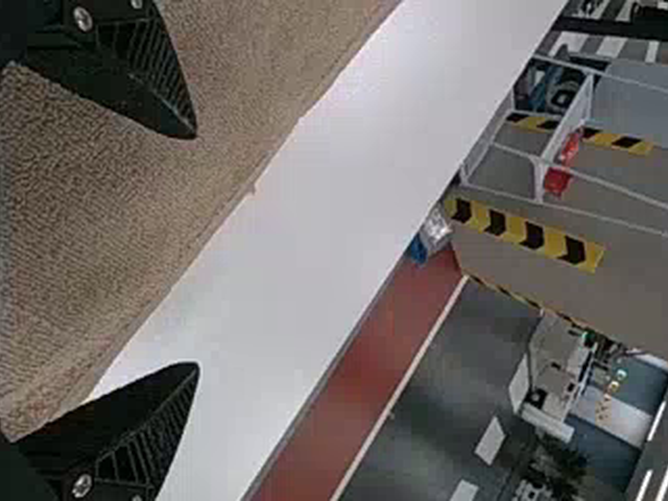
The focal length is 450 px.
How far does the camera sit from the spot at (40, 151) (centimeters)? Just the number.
16.8
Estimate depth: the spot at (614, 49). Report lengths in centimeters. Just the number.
400.5
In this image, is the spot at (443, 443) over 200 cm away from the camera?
Yes.
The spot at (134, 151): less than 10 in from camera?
Yes.
